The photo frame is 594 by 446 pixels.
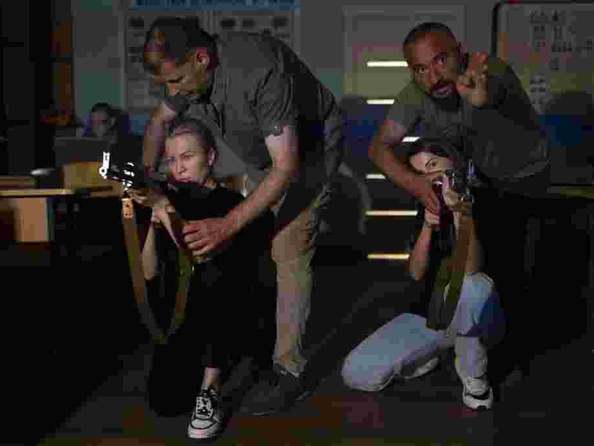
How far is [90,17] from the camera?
18.8 feet

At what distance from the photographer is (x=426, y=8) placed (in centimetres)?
560

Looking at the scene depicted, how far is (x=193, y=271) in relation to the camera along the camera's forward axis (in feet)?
6.93

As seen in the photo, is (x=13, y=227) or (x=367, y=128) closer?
(x=13, y=227)

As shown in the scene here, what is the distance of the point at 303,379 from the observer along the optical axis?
2.29m

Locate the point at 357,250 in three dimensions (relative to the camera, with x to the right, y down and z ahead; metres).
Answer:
(0.47, 0.21, 5.62)

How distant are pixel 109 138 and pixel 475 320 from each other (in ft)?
12.2

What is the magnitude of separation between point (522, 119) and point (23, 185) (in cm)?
210

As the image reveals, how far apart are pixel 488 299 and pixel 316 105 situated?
81cm

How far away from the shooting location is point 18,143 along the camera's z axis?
17.7 feet

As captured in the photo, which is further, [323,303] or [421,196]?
[323,303]

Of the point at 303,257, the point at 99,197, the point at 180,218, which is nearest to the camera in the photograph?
the point at 180,218

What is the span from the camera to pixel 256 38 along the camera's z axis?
2094 mm

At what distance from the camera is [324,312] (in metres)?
3.70

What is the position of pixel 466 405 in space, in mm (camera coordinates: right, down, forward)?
(517, 557, 2216)

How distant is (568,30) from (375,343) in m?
4.05

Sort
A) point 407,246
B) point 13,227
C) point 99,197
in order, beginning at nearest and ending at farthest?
point 13,227 < point 99,197 < point 407,246

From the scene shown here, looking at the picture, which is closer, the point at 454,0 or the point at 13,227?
the point at 13,227

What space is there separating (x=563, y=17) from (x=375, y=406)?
14.1 ft

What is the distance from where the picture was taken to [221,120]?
7.04 ft

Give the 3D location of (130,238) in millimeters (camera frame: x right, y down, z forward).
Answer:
(-445, 43, 1949)

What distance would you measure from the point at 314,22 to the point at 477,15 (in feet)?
4.13

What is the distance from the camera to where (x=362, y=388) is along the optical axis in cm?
240
